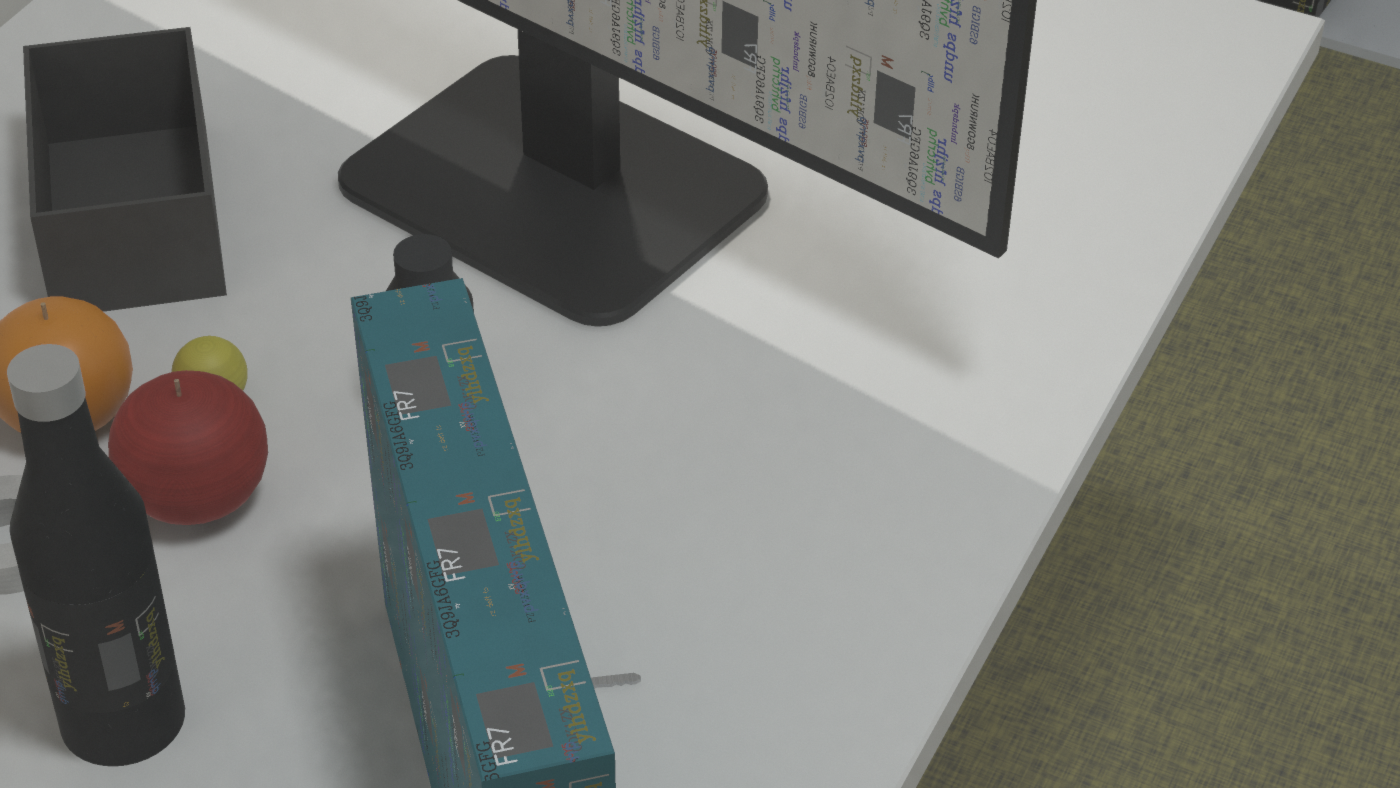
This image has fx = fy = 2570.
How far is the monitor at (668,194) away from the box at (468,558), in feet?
Best guess: 1.7 ft.
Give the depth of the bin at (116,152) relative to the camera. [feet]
I'd say 5.1 ft.
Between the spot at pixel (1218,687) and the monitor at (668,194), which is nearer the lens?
The monitor at (668,194) is closer to the camera.
